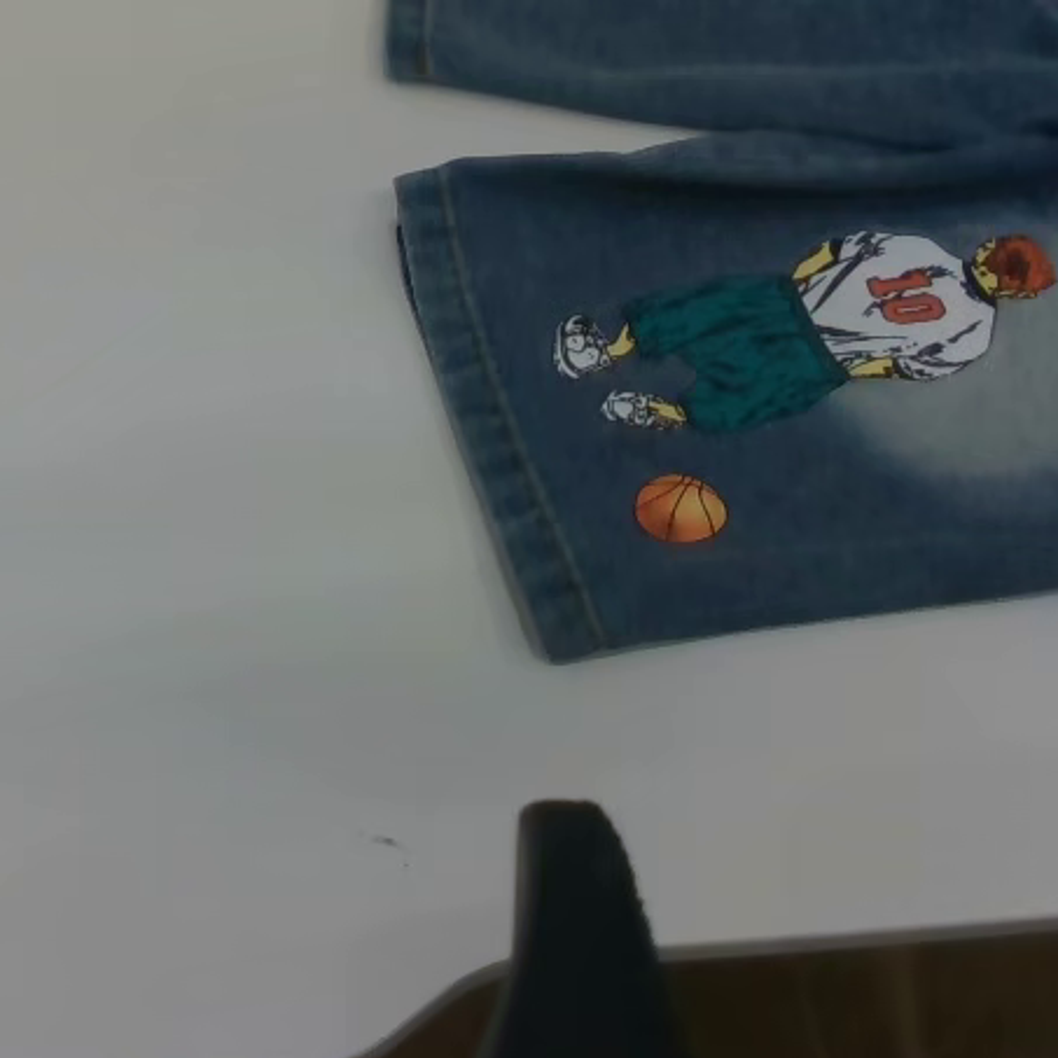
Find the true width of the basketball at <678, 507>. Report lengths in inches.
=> 0.9 in
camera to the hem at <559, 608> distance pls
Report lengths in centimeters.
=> 38.6 cm
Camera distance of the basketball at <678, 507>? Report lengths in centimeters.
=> 39.8 cm
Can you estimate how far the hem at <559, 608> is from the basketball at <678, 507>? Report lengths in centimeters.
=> 4.6 cm
